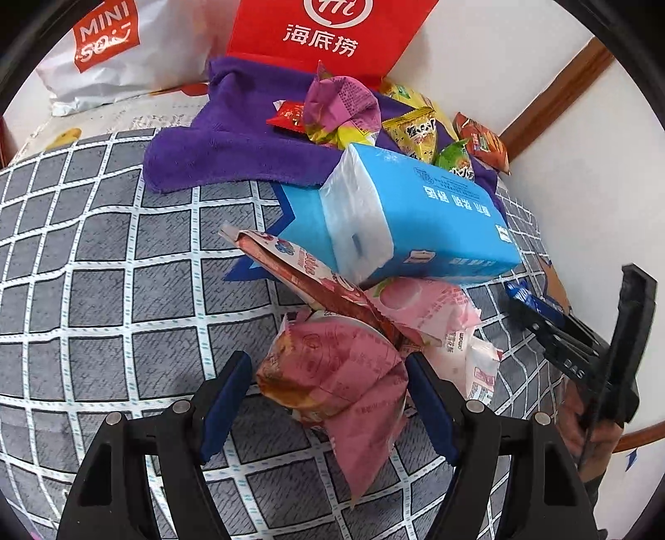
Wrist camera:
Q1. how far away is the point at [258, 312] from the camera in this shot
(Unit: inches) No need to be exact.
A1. About 5 in

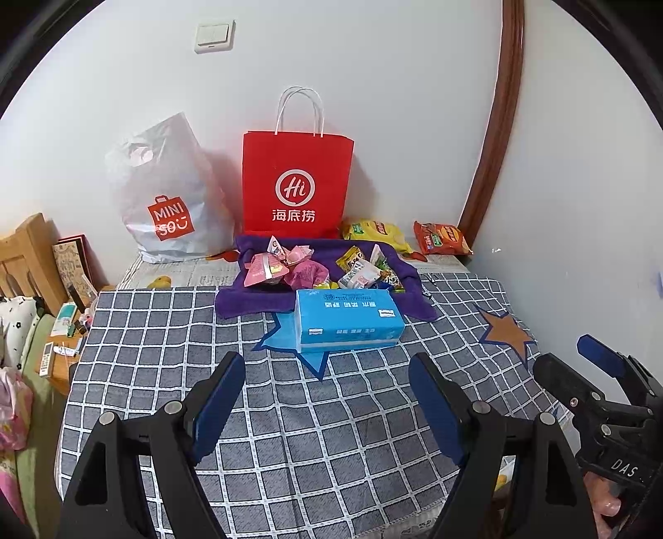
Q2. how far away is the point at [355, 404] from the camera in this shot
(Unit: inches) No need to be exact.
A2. About 12 in

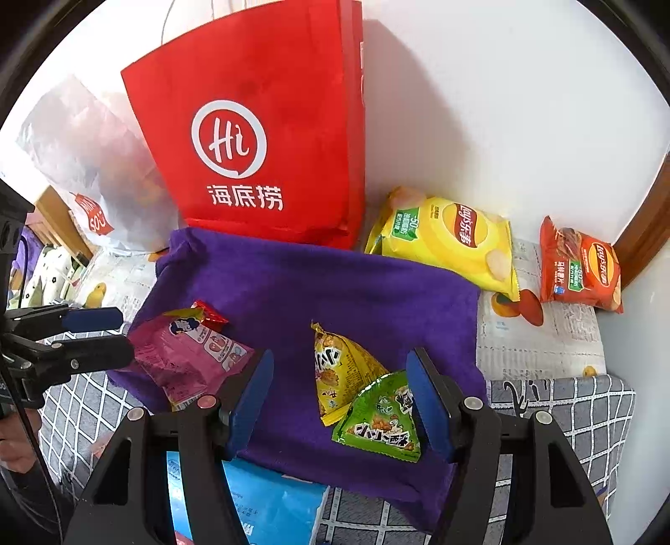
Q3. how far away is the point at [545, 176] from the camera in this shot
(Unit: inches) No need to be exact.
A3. About 9 in

